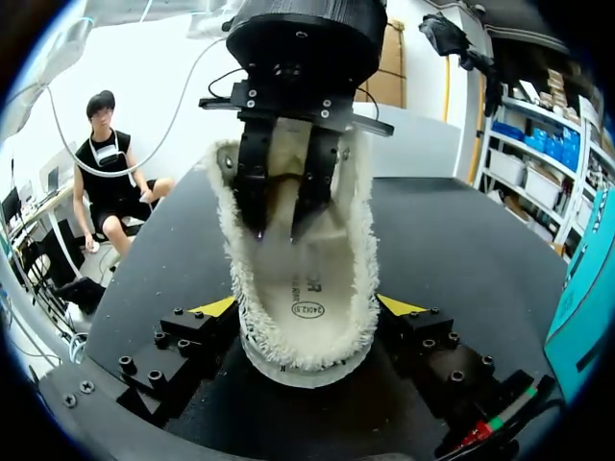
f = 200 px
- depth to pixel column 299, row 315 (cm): 9.8
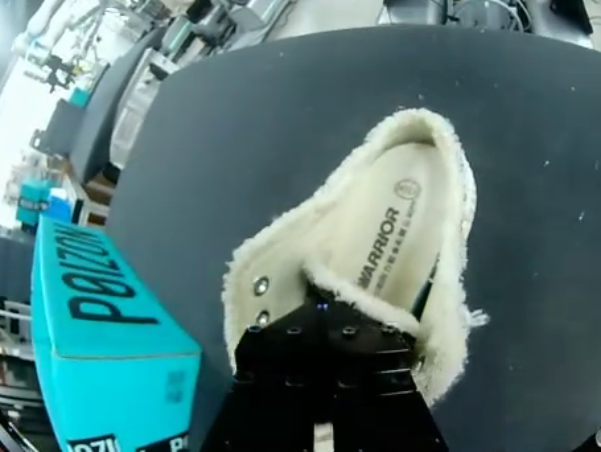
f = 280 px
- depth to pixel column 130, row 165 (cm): 47.7
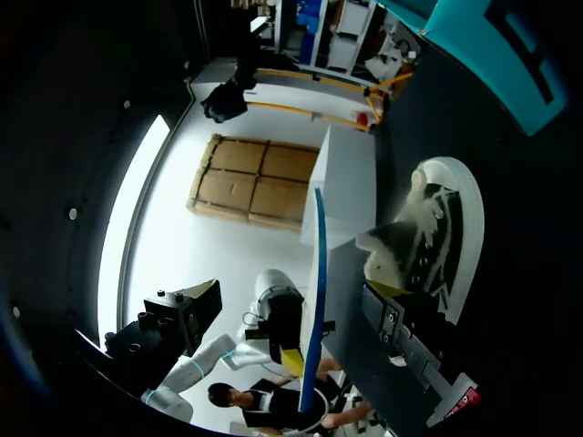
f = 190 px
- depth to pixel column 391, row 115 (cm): 40.5
